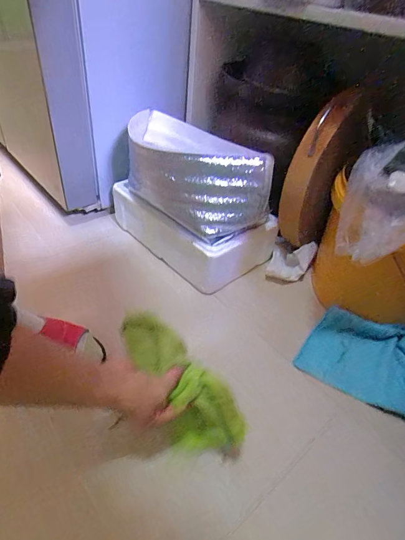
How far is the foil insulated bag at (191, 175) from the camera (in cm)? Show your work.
Endpoints: (128, 155), (268, 210)
Actual span ≈ 29.9 cm
Apparent span = sqrt((268 - 128)^2 + (210 - 155)^2) = 150 px
Focal length ≈ 350 px
Depth = focal length * actual span / apparent span = 350 * 29.9 / 150 = 69.8 cm
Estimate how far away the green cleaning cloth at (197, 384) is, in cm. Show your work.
Endpoints: (149, 313), (218, 451)
Actual span ≈ 20.2 cm
Apparent span = sqrt((218 - 149)^2 + (451 - 313)^2) = 154 px
Depth = focal length * actual span / apparent span = 350 * 20.2 / 154 = 45.9 cm
